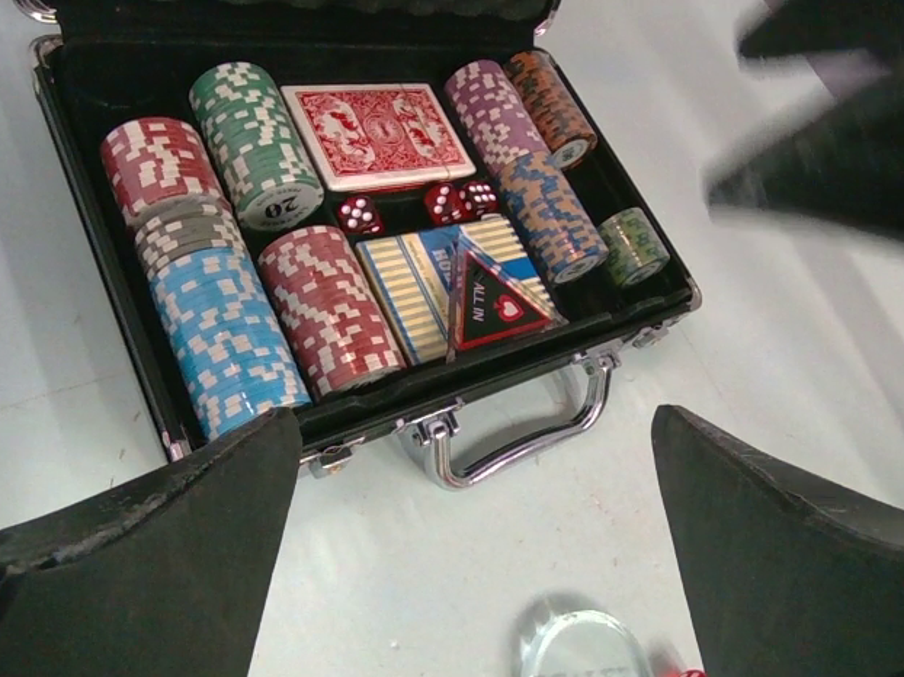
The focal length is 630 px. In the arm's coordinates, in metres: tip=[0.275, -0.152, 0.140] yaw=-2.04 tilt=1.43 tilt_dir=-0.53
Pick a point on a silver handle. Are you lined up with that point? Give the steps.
Silver handle: at (430, 433)
Going straight down, the gripper lands at: (335, 539)
Gap right in the image ≈ 0.028 m
Gap up in the image ≈ 0.040 m
Image right, in the arm's axes = (cos(yaw), sin(yaw)) = (cos(-2.04), sin(-2.04)) = (-0.452, -0.892)
Image up, in the arm's axes = (-sin(yaw), cos(yaw)) = (0.892, -0.452)
Move = gap right · image right + gap up · image up = 0.028 · (-0.452, -0.892) + 0.040 · (0.892, -0.452) = (0.023, -0.043) m
Goal = tip + move = (0.275, -0.152) + (0.023, -0.043) = (0.298, -0.195) m
Distance to move = √(0.023² + (-0.043)²) = 0.049 m
Lined up (within 0.02 m)? 0.049 ≥ 0.02, so no
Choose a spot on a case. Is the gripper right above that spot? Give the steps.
Case: at (134, 45)
Going straight down, the gripper lands at: (335, 539)
Gap right in the image ≈ -0.123 m
Gap up in the image ≈ 0.189 m
Image right, in the arm's axes = (cos(yaw), sin(yaw)) = (cos(-2.04), sin(-2.04)) = (-0.452, -0.892)
Image up, in the arm's axes = (-sin(yaw), cos(yaw)) = (0.892, -0.452)
Move = gap right · image right + gap up · image up = -0.123 · (-0.452, -0.892) + 0.189 · (0.892, -0.452) = (0.224, 0.024) m
Goal = tip + move = (0.275, -0.152) + (0.224, 0.024) = (0.499, -0.128) m
Distance to move = √(0.224² + 0.024²) = 0.225 m
Lined up (within 0.02 m)? 0.225 ≥ 0.02, so no
